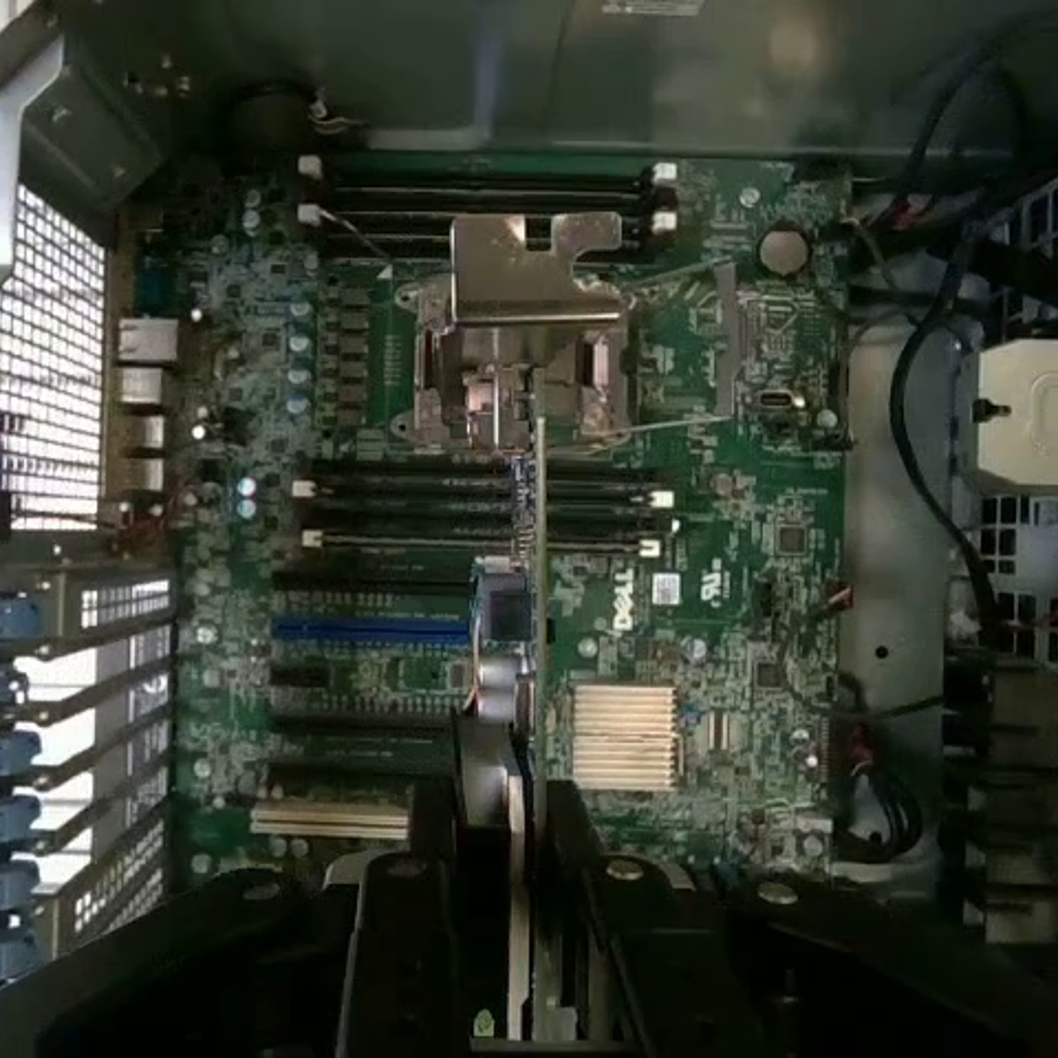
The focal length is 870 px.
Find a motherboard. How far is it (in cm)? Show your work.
Position in the image: (400, 538)
Endpoints: (168, 517), (840, 517)
Span in pixels = 840 - 168 = 672 px
Real span: about 28.6 cm
Distance = focal length * real span / span in pixels = 870 * 28.6 / 672 = 37.0 cm
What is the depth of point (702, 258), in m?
0.366
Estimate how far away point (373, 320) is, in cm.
37.2
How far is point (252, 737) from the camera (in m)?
0.376
